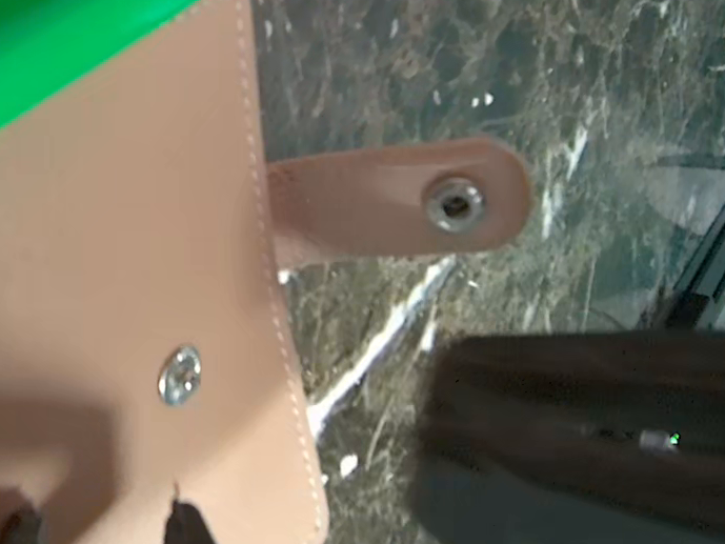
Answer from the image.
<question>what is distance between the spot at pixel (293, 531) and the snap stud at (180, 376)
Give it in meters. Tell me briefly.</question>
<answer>Roughly 0.051 metres in a straight line.</answer>
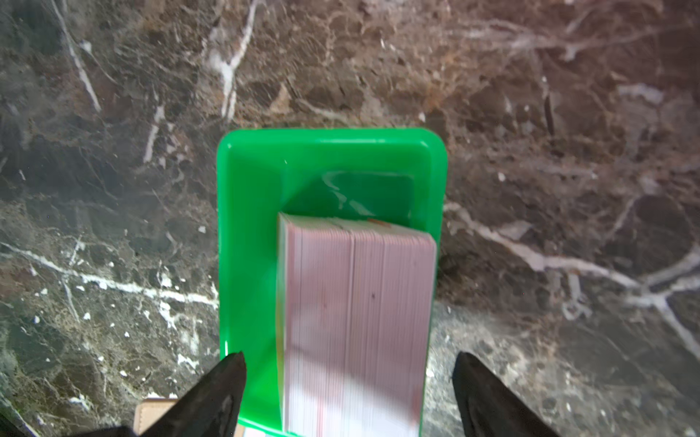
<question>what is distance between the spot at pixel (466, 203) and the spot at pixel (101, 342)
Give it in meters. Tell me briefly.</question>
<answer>Roughly 0.296 metres in a straight line.</answer>
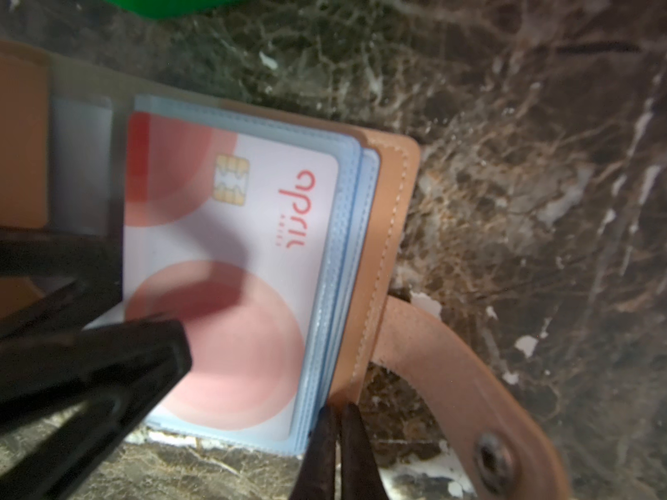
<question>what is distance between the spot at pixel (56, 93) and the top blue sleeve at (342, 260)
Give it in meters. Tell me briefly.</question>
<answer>Roughly 0.104 metres in a straight line.</answer>
